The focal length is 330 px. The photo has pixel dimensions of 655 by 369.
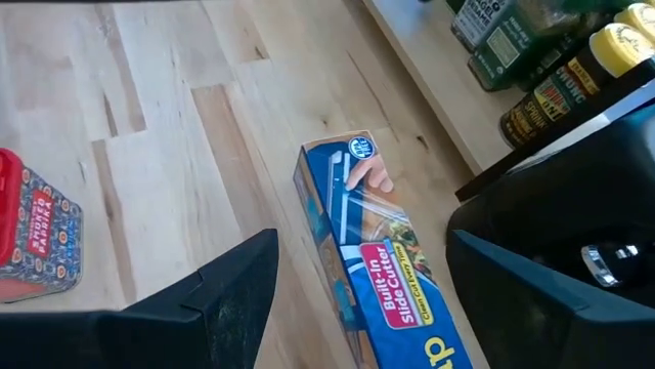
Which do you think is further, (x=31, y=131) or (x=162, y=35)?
(x=162, y=35)

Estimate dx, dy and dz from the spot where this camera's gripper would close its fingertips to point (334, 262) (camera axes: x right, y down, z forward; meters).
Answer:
(-0.010, 0.035, 0.123)

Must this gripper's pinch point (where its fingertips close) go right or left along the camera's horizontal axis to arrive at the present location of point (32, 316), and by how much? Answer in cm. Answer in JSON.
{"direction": "left", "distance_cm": 4.3}

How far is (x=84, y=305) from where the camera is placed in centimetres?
22.0

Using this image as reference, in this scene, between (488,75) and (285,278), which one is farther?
(488,75)

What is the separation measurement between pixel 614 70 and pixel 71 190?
1.303ft

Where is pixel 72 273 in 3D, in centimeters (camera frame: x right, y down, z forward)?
(-17.3, 5.7, 21.6)

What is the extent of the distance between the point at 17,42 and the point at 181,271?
0.256 metres

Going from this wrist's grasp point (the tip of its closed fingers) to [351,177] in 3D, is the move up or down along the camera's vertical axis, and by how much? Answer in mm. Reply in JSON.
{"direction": "up", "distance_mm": 25}

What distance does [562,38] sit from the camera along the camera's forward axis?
28.9 cm

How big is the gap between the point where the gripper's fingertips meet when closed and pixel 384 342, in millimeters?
119

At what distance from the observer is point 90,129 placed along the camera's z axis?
0.271m

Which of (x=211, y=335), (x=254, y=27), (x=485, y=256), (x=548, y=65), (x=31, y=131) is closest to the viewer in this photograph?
(x=211, y=335)

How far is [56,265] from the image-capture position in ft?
0.656

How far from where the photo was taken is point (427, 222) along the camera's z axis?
1.007 ft

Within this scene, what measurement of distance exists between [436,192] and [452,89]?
102 mm

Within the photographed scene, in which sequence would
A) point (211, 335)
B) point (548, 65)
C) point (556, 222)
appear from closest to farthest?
point (211, 335) → point (556, 222) → point (548, 65)

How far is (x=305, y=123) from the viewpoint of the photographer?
32.2 cm

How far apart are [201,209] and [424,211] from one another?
7.76 inches

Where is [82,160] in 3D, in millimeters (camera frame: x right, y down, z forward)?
(-199, -21, 259)

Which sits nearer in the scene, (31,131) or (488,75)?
(31,131)

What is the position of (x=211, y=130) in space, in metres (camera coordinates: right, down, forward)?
(-0.109, -0.050, 0.296)

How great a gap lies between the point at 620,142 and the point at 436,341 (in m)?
0.151

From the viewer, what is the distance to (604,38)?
226mm

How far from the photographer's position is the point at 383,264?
0.219 meters

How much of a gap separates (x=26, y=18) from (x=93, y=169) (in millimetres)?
173

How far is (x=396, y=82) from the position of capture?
0.373m
